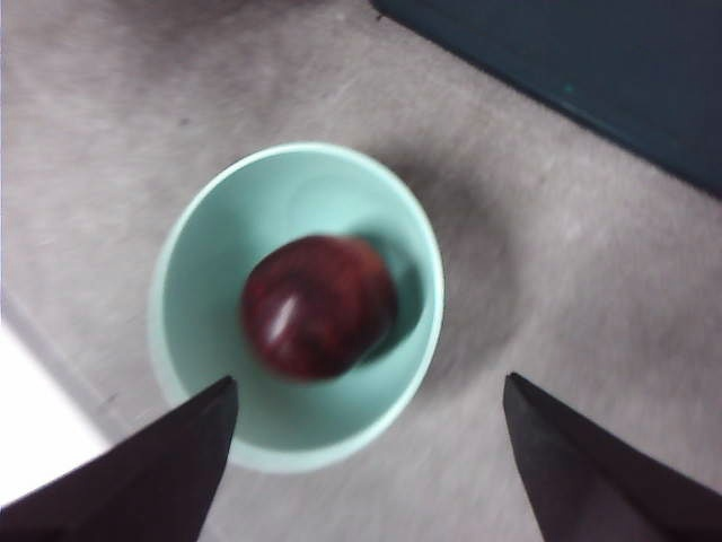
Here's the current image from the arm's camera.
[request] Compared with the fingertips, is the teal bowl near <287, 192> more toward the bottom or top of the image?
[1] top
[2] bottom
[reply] [1]
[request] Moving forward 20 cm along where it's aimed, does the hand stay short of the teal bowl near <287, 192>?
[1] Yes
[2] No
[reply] [2]
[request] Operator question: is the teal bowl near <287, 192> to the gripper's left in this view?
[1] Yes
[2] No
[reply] [1]
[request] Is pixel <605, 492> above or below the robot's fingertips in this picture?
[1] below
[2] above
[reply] [1]
